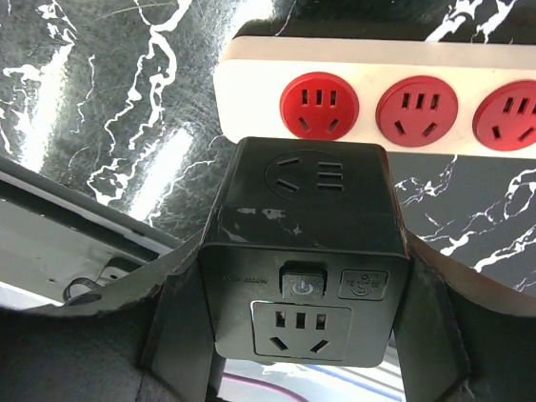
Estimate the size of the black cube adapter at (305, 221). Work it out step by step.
Real size ≈ 7.7 cm
Endpoints: (299, 361), (309, 141)
Size in pixels = √((309 − 299)² + (361 − 141)²) = 220 px
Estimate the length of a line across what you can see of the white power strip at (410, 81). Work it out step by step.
Real size ≈ 5.2 cm
Endpoints: (408, 152), (412, 41)
Size in pixels = √((412 − 408)² + (152 − 41)²) = 111 px
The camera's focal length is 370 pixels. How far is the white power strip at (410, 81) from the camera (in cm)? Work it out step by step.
Distance = focal length × real size ÷ size in pixels = 370 × 5.2 ÷ 111 = 17.3 cm
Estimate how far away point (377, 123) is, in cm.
17.5
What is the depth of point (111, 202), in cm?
26.7
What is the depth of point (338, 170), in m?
0.127
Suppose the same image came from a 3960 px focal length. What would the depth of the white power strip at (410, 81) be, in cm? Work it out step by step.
Distance = focal length × real size ÷ size in pixels = 3960 × 5.2 ÷ 111 = 185.5 cm
